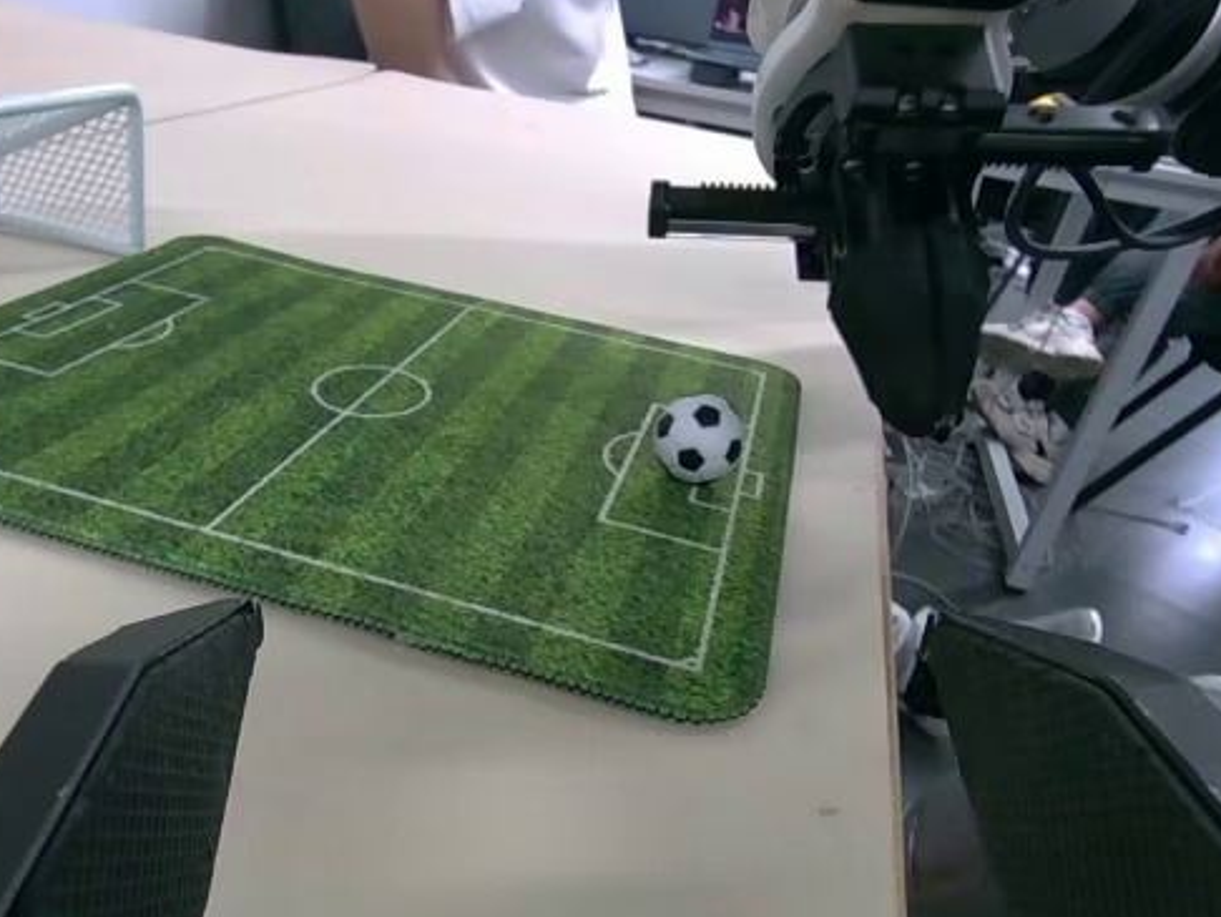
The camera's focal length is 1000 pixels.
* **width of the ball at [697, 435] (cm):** 2.2
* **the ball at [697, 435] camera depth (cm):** 25.3
